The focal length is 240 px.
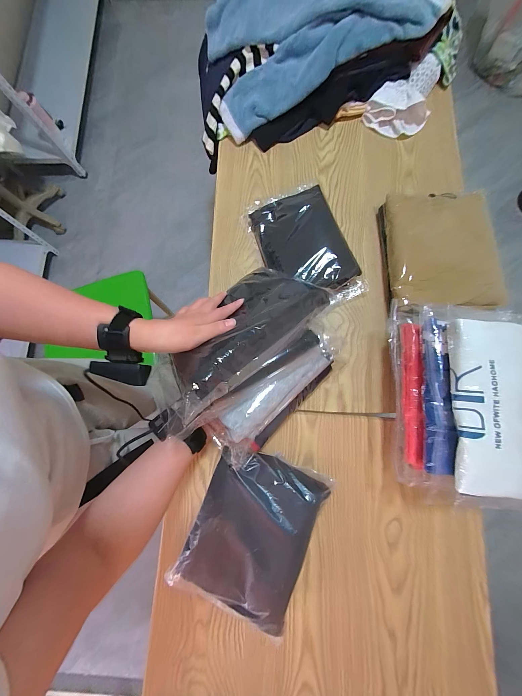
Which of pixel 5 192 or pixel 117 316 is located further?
pixel 5 192

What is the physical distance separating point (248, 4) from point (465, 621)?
4.421 feet

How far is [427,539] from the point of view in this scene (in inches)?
17.40

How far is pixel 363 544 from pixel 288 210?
2.215 ft

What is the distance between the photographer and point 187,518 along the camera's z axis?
0.440 metres

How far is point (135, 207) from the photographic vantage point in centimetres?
151.9

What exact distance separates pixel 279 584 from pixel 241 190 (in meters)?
0.789

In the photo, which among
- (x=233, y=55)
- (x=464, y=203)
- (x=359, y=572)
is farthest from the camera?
(x=233, y=55)

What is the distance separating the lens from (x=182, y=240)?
1.443m

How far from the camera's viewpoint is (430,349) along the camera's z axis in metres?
0.375

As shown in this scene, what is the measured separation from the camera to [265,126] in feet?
1.947

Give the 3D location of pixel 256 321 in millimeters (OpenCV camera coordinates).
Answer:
(-6, -35, 324)

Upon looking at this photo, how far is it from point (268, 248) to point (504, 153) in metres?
2.035

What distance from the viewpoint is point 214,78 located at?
0.647 meters

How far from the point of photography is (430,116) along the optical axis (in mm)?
596

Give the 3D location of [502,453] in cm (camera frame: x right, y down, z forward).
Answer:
(30.9, 13.6, 30.5)

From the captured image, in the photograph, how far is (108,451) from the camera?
46.1 centimetres

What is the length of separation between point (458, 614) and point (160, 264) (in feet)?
5.570

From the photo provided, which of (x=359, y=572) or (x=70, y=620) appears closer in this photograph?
(x=70, y=620)

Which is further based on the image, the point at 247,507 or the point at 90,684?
the point at 90,684

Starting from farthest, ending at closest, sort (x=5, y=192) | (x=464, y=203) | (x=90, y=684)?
(x=5, y=192)
(x=90, y=684)
(x=464, y=203)

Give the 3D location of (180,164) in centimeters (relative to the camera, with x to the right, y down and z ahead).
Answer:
(-52.8, -121.1, 157.2)

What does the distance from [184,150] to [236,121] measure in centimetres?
132.9
